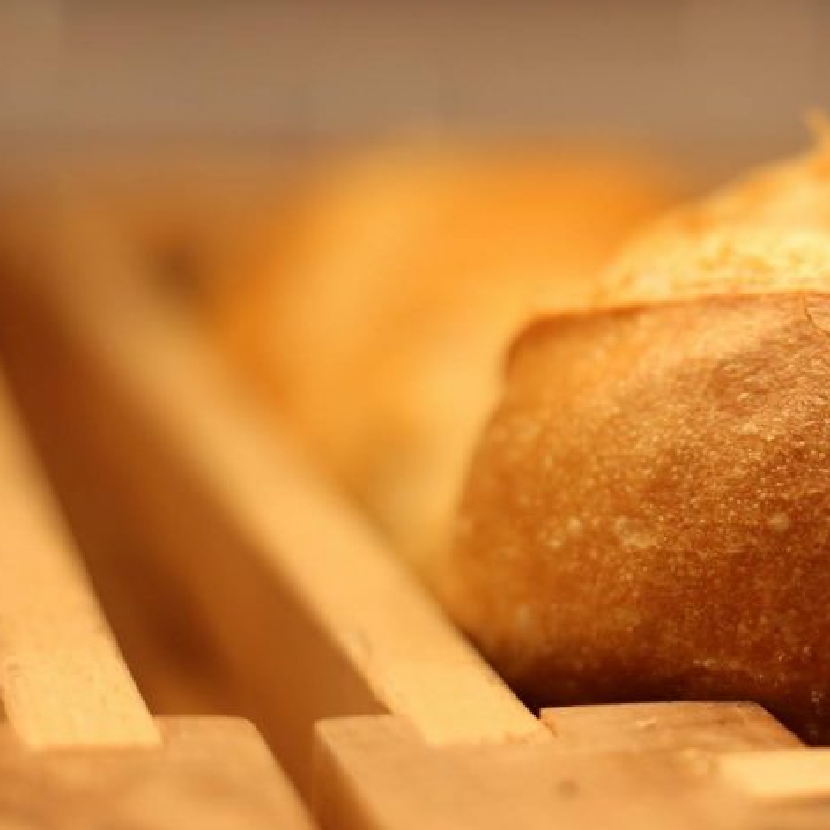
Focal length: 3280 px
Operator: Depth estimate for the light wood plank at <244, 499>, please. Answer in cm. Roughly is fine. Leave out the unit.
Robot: 42
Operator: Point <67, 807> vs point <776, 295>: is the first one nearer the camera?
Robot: yes
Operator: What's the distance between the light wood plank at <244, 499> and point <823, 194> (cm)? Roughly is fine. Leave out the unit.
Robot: 9
